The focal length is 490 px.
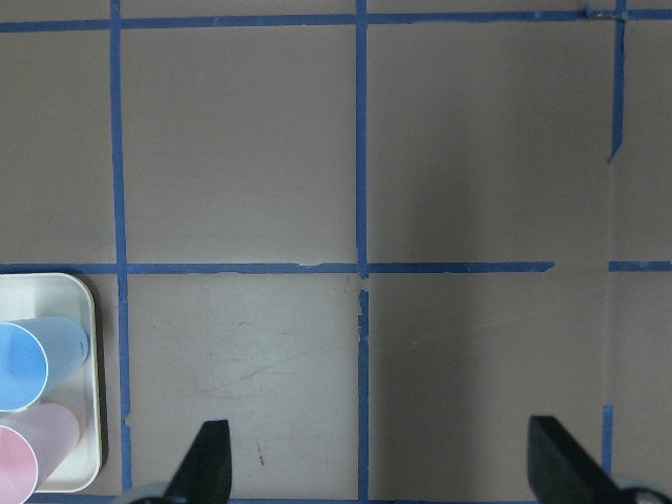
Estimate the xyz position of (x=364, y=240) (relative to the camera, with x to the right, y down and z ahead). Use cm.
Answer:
(2.4, -1.0, 47.7)

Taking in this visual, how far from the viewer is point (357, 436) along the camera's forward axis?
0.489m

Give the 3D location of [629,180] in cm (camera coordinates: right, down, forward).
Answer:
(27.8, -6.9, 46.7)

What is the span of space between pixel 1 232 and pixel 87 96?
16.3 cm

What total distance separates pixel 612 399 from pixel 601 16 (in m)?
0.371

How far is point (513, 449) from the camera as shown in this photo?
48.5cm

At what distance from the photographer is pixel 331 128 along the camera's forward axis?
1.547ft

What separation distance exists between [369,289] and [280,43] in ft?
0.830

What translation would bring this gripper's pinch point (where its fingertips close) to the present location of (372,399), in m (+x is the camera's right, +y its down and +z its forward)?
(0.020, 0.090, 0.325)

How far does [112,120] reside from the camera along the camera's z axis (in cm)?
47.7

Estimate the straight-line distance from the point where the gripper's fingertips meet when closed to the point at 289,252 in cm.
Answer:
33.1

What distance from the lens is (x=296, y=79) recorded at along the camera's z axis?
0.470 metres

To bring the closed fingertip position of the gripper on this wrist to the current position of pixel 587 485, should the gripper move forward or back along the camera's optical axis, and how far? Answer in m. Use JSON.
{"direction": "back", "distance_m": 0.050}

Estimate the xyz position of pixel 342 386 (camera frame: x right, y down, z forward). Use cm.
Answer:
(0.2, 13.6, 48.6)

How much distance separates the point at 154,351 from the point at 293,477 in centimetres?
19.0

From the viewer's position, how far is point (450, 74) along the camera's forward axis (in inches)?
18.31

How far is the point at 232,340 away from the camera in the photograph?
1.596 feet

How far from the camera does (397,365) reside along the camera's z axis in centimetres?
48.3

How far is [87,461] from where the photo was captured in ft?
1.614

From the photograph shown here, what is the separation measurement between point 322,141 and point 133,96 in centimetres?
19.1

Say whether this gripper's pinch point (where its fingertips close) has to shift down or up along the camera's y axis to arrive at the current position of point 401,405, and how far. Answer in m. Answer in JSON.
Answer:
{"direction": "down", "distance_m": 0.096}

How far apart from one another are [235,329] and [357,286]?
5.09 inches
